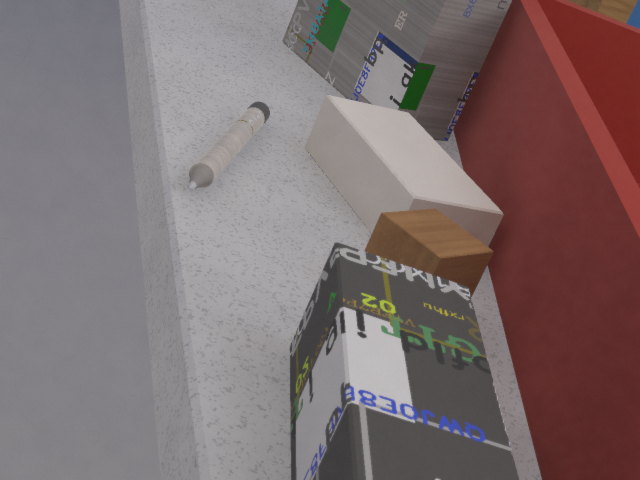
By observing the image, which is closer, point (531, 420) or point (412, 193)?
point (531, 420)

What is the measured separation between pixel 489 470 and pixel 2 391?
4.378 feet

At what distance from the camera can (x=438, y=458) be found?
12.83 inches

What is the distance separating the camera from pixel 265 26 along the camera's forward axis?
0.727 meters

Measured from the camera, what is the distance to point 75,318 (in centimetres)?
179.8

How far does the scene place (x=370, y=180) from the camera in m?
0.540

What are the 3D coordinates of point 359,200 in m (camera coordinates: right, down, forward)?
(0.015, -0.015, 0.545)

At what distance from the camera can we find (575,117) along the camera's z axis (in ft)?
1.665

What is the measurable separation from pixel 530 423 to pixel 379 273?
79 millimetres

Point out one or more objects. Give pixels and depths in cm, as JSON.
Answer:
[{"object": "box", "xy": [394, 167], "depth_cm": 53.1}]

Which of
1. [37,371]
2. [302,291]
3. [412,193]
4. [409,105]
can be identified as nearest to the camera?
[302,291]

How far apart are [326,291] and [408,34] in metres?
0.262

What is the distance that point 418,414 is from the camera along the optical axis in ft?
1.118

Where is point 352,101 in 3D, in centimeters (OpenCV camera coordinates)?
(1.4, -5.8, 58.3)

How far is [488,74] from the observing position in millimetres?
661

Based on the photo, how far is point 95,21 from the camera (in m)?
2.854

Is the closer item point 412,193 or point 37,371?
point 412,193

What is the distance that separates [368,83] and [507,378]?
228mm
